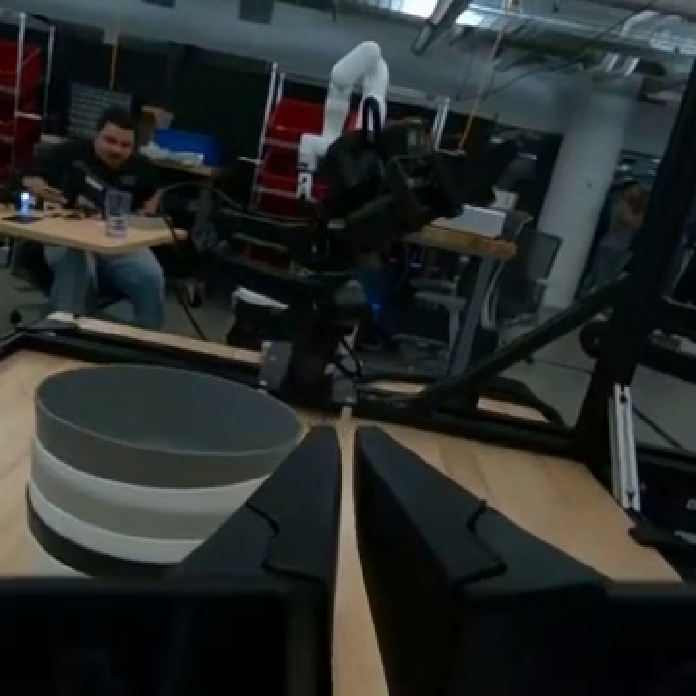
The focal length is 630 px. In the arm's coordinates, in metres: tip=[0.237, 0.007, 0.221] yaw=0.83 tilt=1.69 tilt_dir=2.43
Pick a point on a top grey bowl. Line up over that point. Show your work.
Top grey bowl: at (151, 426)
Going straight down, the gripper lands: below the image
Offset right in the image ≈ -0.092 m
Offset up in the image ≈ 0.309 m
Image right, in the arm's axes = (cos(yaw), sin(yaw)) = (cos(0.83), sin(0.83)) = (0.675, 0.738)
Image up, in the arm's axes = (-sin(yaw), cos(yaw)) = (-0.738, 0.675)
Move = offset right × image right + offset up × image up = -0.092 × (0.675, 0.738) + 0.309 × (-0.738, 0.675) = (-0.290, 0.141) m
Goal = tip + move = (0.237, 0.007) + (-0.290, 0.141) = (-0.053, 0.148) m
Distance to move = √((-0.290)² + 0.141²) = 0.322 m
Lined up to begin with (within 0.02 m)? 0.322 ≥ 0.02, so no
